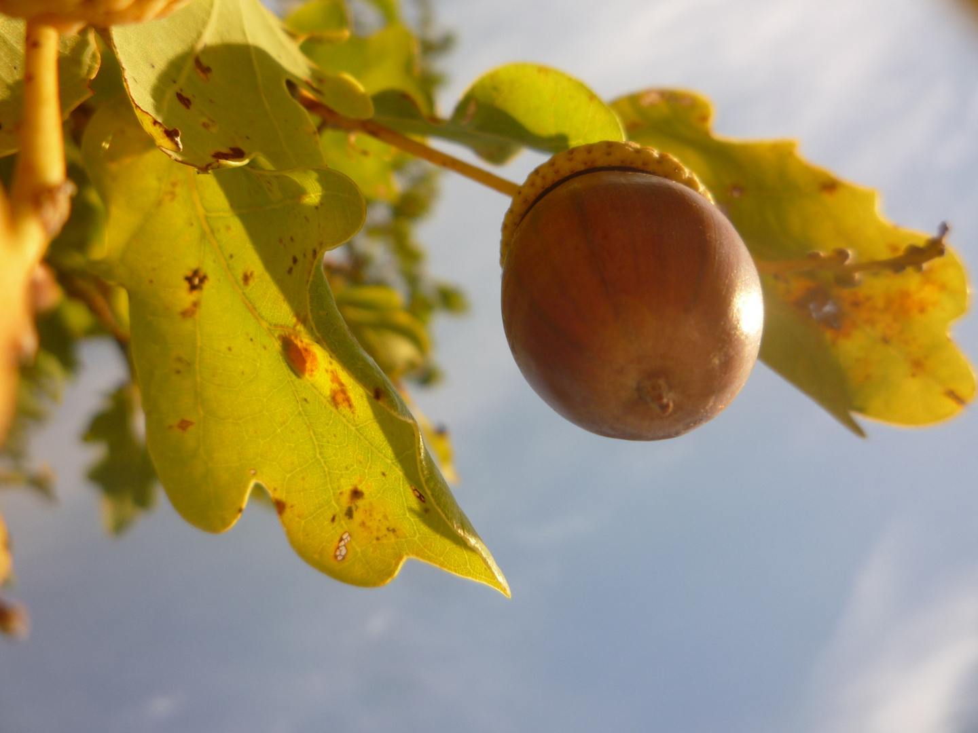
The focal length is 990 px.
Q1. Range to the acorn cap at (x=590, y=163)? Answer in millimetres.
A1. approx. 72 mm

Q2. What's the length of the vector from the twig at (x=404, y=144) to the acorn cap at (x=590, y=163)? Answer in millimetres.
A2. approx. 17 mm

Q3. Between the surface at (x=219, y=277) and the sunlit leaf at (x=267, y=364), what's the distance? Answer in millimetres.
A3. approx. 7 mm

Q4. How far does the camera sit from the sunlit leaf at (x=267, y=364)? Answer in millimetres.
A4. approx. 69 mm

